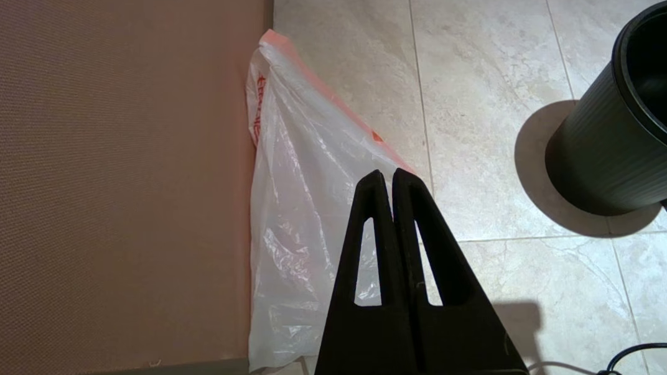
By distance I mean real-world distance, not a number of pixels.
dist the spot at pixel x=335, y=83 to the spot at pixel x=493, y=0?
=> Approximately 40.9 centimeters
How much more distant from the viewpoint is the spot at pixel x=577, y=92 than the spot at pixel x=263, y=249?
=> Approximately 30.6 centimeters
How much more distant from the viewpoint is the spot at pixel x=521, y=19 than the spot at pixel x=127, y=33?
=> Approximately 59.2 centimeters
